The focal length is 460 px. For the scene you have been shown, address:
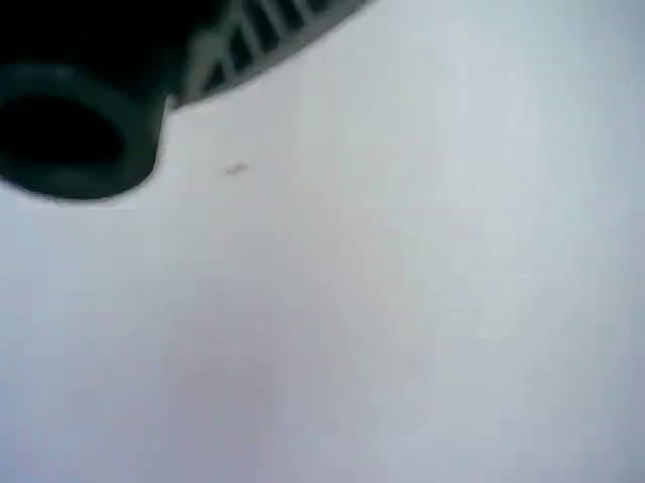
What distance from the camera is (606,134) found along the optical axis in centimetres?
25.4

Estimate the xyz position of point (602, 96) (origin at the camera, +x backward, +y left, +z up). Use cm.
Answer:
(-25.5, -15.9, 7.7)

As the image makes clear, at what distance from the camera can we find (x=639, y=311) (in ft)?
0.81

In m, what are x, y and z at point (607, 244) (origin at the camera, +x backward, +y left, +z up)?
(-0.252, -0.159, -0.005)

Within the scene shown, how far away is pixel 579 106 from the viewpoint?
25.7 centimetres

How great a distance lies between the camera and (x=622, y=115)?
0.25m

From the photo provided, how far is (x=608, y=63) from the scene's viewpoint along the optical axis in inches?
10.02

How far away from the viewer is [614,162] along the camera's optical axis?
25.3cm

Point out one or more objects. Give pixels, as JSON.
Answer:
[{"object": "dark round sleeve", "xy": [73, 140]}, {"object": "white sheet", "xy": [423, 323]}]

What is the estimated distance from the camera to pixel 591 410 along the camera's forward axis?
0.25 metres

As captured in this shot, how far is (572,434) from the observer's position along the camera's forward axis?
25.1 cm
